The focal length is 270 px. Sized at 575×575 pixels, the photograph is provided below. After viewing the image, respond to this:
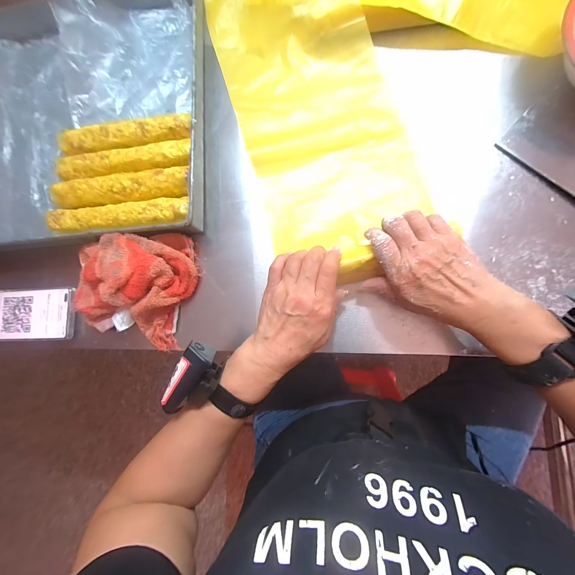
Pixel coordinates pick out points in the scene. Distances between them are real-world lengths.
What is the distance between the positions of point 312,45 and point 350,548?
537mm

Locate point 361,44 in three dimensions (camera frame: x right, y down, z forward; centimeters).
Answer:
(9.9, -32.7, 36.7)

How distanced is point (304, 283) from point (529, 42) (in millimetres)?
418

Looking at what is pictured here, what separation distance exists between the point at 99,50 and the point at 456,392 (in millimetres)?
836

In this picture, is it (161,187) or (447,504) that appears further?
(161,187)

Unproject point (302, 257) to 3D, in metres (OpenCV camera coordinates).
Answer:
(0.016, -0.033, 0.302)

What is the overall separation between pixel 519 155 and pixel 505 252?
12.2 centimetres

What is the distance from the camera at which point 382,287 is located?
1.023 ft

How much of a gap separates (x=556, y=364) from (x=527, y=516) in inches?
4.64

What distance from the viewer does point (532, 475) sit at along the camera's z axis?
961 mm

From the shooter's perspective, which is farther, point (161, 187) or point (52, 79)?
point (52, 79)

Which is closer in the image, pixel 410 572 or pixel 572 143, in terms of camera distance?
pixel 410 572

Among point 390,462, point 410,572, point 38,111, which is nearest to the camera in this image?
point 410,572

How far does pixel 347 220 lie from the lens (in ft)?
1.162

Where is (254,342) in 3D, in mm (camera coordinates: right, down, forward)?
(-36, 59, 296)

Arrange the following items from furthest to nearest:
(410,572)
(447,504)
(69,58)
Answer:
(69,58)
(447,504)
(410,572)

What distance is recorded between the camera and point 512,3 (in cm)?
33.6

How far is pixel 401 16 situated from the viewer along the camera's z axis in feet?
1.143

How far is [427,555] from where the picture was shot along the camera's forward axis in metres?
0.166

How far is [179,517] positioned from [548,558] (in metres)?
0.290

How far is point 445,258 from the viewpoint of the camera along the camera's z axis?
0.268 m

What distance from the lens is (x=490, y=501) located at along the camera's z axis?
187 millimetres

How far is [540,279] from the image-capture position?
318 mm
